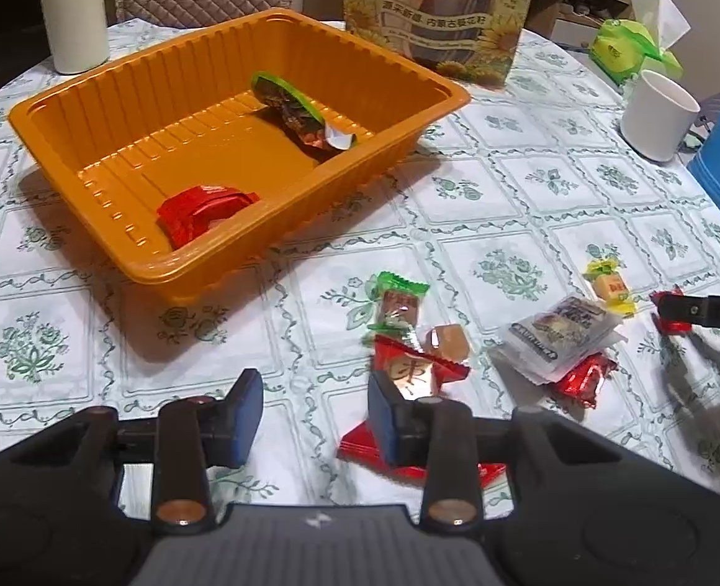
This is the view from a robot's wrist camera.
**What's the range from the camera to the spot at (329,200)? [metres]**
The depth is 0.299m.

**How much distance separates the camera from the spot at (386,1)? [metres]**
It's roughly 0.401m from the lens.

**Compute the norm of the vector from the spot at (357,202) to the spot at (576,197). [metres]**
About 0.202m.

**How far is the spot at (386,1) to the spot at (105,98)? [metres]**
It's about 0.290m.

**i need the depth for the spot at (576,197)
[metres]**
Approximately 0.371m.

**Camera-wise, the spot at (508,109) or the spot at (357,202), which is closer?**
It looks like the spot at (357,202) is nearer.

